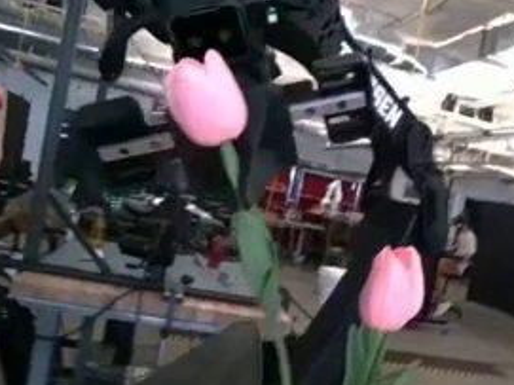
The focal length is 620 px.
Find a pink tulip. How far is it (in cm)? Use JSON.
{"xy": [209, 109], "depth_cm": 33.3}
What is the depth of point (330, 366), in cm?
53.5
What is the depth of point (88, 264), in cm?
194.0
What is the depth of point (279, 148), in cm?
38.2
